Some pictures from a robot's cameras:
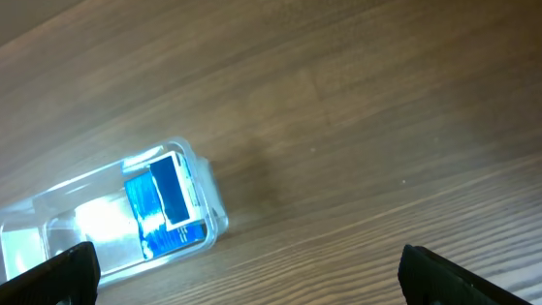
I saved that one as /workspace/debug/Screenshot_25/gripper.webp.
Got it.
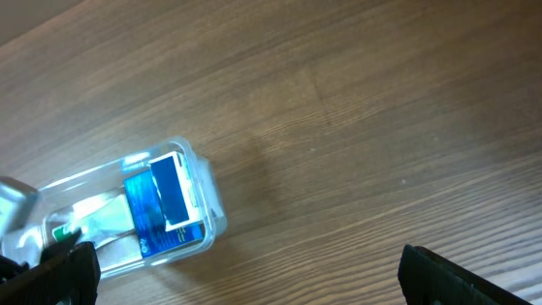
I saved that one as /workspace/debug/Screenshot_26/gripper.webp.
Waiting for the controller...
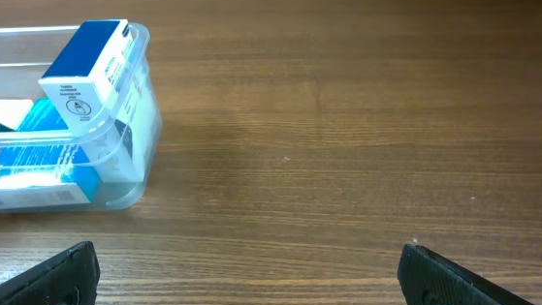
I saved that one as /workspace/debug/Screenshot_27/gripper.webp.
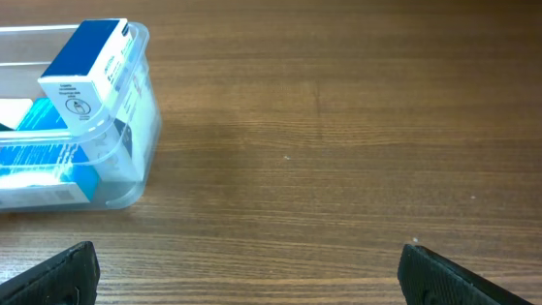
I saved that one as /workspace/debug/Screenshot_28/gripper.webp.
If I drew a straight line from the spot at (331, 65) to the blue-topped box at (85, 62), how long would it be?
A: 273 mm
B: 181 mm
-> A
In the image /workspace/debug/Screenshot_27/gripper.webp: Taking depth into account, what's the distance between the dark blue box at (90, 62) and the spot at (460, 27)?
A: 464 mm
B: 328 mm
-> A
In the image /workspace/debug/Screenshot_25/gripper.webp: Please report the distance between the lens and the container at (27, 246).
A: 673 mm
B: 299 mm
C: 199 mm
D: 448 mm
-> D
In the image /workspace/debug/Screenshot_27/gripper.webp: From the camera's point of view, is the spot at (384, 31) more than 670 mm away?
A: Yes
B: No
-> B
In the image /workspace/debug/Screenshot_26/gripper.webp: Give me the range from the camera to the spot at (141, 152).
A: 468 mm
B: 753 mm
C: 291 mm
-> A
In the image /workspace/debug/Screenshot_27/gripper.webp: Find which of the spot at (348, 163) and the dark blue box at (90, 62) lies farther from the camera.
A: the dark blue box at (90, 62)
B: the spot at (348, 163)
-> B
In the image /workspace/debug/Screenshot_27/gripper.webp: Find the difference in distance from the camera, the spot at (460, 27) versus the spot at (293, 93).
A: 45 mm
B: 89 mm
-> B
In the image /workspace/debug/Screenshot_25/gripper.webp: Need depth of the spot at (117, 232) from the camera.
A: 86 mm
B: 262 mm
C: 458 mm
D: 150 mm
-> C
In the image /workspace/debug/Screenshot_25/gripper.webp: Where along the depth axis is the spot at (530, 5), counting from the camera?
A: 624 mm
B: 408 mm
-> B
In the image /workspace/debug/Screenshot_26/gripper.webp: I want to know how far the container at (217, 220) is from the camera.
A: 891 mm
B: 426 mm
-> B
